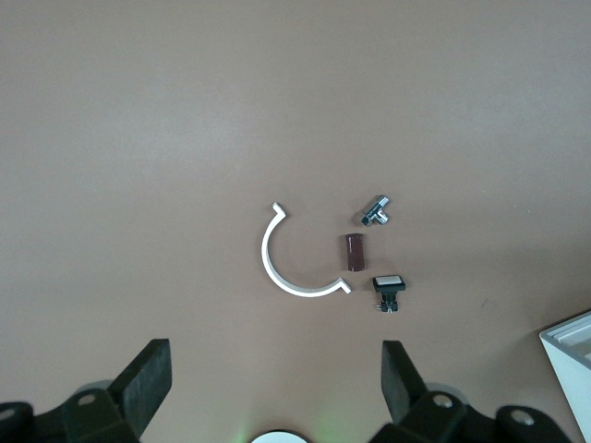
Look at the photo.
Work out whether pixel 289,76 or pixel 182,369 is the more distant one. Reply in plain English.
I think pixel 182,369.
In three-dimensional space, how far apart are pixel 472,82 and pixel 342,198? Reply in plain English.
0.281 meters
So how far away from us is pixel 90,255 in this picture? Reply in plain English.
Maybe 0.651 meters.
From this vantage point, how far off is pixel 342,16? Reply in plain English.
0.569 meters from the camera.
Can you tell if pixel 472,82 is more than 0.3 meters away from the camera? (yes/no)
Yes
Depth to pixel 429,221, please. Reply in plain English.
The depth is 0.615 meters.
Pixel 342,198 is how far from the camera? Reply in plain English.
Somewhere near 0.616 meters.
